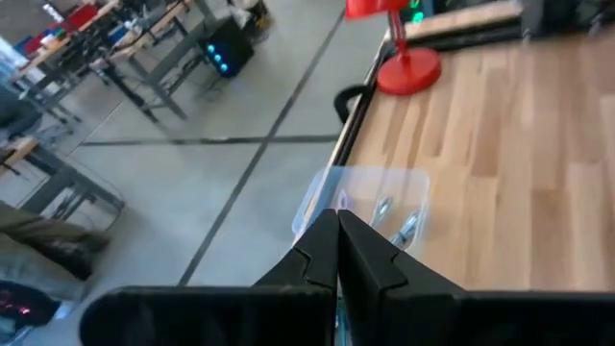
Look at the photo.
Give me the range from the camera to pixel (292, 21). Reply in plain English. From the viewpoint of this photo, pixel (292, 21) is 407.3 cm away.
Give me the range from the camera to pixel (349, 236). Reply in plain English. From the viewpoint of this photo, pixel (349, 236) is 8.4 cm away.
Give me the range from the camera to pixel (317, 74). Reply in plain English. From the viewpoint of this photo, pixel (317, 74) is 289.2 cm away.
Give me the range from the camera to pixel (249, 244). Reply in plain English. From the viewpoint of this photo, pixel (249, 244) is 183.3 cm away.
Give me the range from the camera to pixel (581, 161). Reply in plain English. From the viewpoint of this photo, pixel (581, 161) is 45.6 cm away.
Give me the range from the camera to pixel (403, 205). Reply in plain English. From the viewpoint of this photo, pixel (403, 205) is 54.1 cm away.
